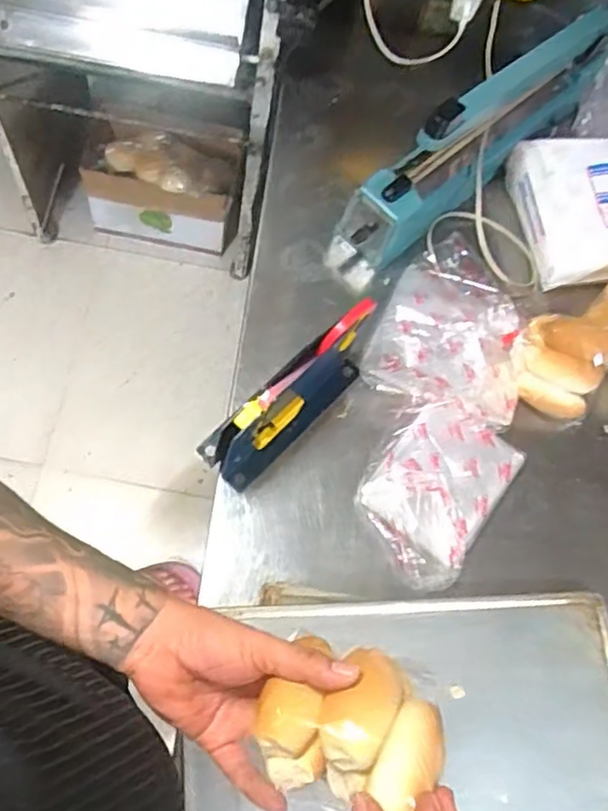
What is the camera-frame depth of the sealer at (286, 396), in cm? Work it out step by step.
Opposite edges: (209, 466), (377, 303)
Real size across the line of sight ≈ 24.7 cm
Size in pixels = √((377 − 209)² + (466 − 303)²) = 234 px
Focal length ≈ 640 px
Depth = focal length × real size / size in pixels = 640 × 24.7 / 234 = 67.6 cm
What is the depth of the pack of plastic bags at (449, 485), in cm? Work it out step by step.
Opposite edges: (493, 428), (396, 572)
Real size across the line of sight ≈ 18.9 cm
Size in pixels = √((493 − 396)² + (572 − 428)²) = 174 px
Depth = focal length × real size / size in pixels = 640 × 18.9 / 174 = 69.5 cm
